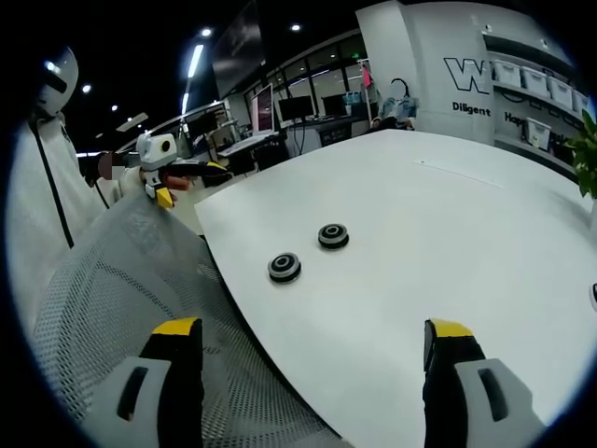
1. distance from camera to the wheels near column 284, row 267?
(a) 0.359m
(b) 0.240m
(b)
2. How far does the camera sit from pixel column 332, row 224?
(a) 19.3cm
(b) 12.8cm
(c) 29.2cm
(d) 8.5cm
(c)
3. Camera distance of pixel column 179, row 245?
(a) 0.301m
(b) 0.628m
(a)
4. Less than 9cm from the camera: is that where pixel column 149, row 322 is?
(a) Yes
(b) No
(b)
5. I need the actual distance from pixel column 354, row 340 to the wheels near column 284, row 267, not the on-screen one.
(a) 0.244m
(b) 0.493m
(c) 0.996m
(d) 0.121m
(d)
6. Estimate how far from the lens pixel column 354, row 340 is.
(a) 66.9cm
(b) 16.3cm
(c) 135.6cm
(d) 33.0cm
(b)
